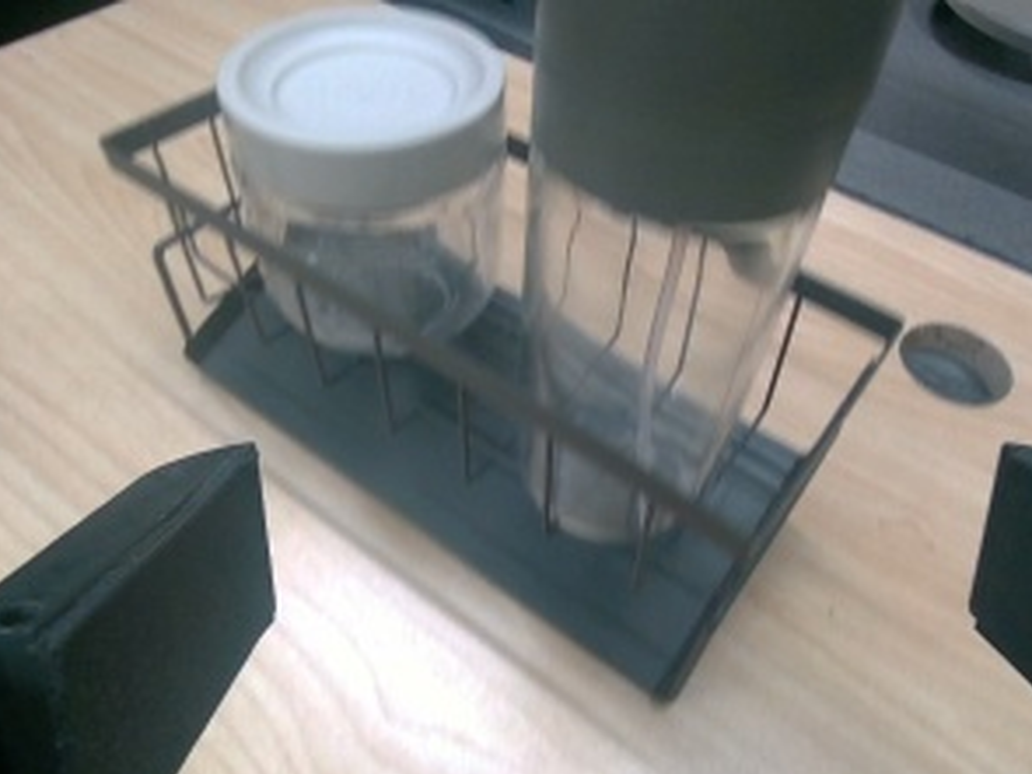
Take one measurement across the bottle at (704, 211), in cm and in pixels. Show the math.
Physical size ≈ 6.1 cm
Opposite edges: (532, 141), (801, 251)
Apparent size = sqrt((801 - 532)^2 + (251 - 141)^2) = 291 px
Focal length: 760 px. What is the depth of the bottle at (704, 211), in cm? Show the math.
Distance from the camera = focal length * physical size / apparent size = 760 * 6.1 / 291 = 15.9 cm
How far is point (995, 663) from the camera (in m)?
0.25
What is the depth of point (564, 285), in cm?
16.9
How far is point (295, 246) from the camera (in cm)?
21.7
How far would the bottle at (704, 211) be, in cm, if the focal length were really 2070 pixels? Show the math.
Distance from the camera = focal length * physical size / apparent size = 2070 * 6.1 / 291 = 43.4 cm
